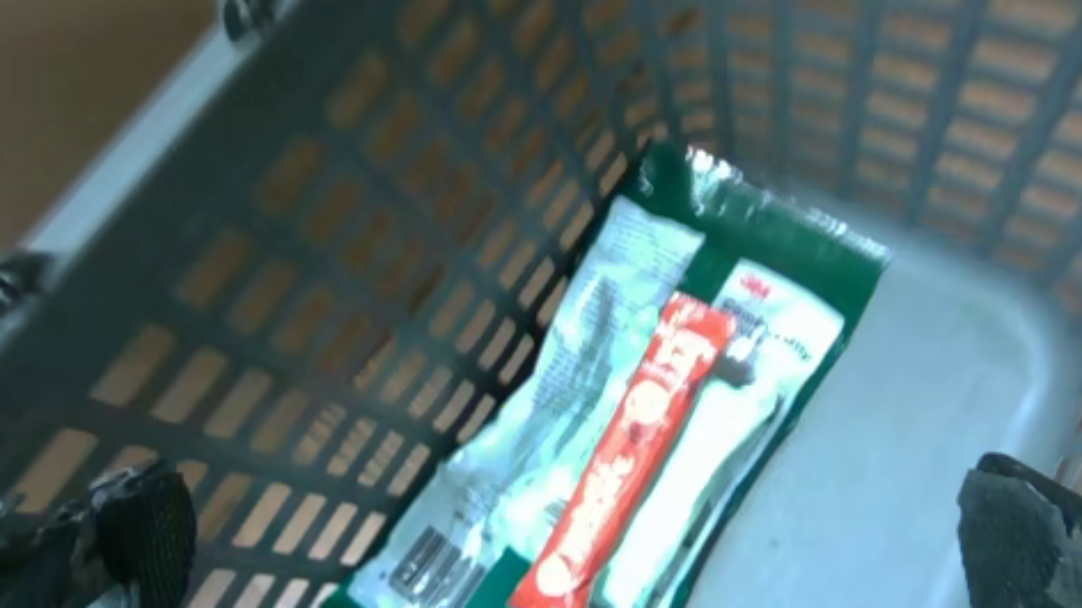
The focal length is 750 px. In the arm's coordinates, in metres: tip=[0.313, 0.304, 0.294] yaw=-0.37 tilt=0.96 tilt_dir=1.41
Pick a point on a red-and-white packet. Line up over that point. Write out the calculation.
Red-and-white packet: pixel (695, 329)
Going straight down, the gripper lands at: (749, 584)
Error right in the image: about -0.010 m
Error up in the image: about 0.101 m
Image right, in the arm's axes = (cos(yaw), sin(yaw)) = (cos(-0.37), sin(-0.37)) = (0.932, -0.362)
Image up, in the arm's axes = (-sin(yaw), cos(yaw)) = (0.362, 0.932)
Move = error right * image right + error up * image up = -0.010 * (0.932, -0.362) + 0.101 * (0.362, 0.932) = (0.027, 0.098) m
Goal = tip + move = (0.313, 0.304) + (0.027, 0.098) = (0.340, 0.402) m
Length of the move = sqrt(0.027^2 + 0.098^2) = 0.102 m
Lined up before moving (within 0.02 m)? 0.102 >= 0.02, so no
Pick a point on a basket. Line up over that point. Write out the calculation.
Basket: pixel (963, 17)
Going straight down, the gripper lands at: (749, 584)
Error right in the image: about 0.098 m
Error up in the image: about 0.165 m
Image right, in the arm's axes = (cos(yaw), sin(yaw)) = (cos(-0.37), sin(-0.37)) = (0.932, -0.362)
Image up, in the arm's axes = (-sin(yaw), cos(yaw)) = (0.362, 0.932)
Move = error right * image right + error up * image up = 0.098 * (0.932, -0.362) + 0.165 * (0.362, 0.932) = (0.151, 0.118) m
Goal = tip + move = (0.313, 0.304) + (0.151, 0.118) = (0.464, 0.422) m
Length of the move = sqrt(0.151^2 + 0.118^2) = 0.192 m
Lined up before moving (within 0.02 m)? 0.192 >= 0.02, so no
